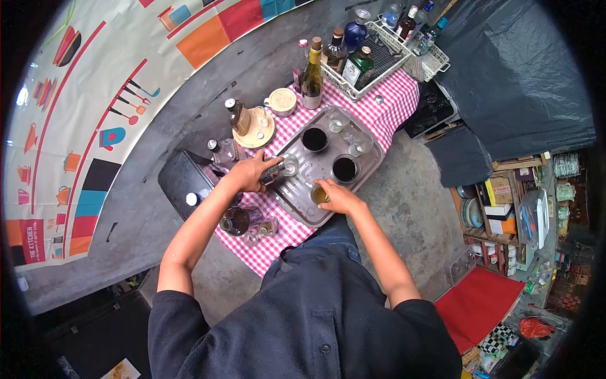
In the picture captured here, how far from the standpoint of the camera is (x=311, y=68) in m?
0.49

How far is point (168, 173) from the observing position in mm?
455

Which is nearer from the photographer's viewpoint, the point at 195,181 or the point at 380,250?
the point at 380,250

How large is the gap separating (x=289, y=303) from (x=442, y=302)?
1825mm

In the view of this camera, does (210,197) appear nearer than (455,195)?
Yes

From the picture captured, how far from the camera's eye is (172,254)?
0.996ft

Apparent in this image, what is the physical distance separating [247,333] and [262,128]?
0.63 m

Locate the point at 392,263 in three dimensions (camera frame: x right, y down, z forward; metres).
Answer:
(0.200, 0.165, 0.386)

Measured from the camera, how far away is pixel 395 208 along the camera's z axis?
1402 mm

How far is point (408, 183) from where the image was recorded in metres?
1.40

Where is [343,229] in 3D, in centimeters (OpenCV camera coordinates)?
(15.1, 15.0, 72.3)

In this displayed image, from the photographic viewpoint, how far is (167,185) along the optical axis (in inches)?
17.78

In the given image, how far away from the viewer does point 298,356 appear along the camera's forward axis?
15.7cm

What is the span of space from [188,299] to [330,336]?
22.6 cm

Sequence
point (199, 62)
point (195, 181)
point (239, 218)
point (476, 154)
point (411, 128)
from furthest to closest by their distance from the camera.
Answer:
point (411, 128)
point (476, 154)
point (239, 218)
point (195, 181)
point (199, 62)

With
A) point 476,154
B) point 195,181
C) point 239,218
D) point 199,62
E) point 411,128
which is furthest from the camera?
point 411,128

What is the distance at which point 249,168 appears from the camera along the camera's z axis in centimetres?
46.3

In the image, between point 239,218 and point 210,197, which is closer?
point 210,197

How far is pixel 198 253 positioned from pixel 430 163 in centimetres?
174.2

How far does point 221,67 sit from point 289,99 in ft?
0.96

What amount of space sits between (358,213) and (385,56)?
0.74 metres

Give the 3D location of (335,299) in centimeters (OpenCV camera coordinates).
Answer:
(4.8, 16.4, 25.7)

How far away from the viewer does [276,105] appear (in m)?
0.65
